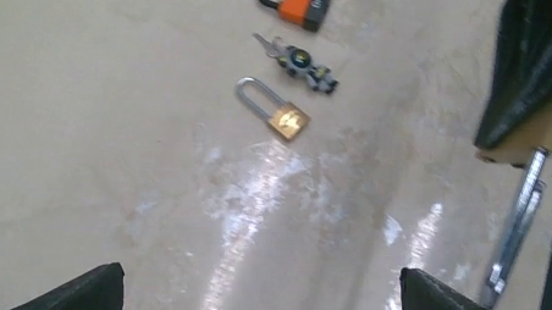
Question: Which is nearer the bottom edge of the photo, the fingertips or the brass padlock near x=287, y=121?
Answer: the fingertips

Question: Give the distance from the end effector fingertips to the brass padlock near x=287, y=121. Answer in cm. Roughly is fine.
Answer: 29

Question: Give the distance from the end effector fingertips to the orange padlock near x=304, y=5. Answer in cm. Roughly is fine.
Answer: 37

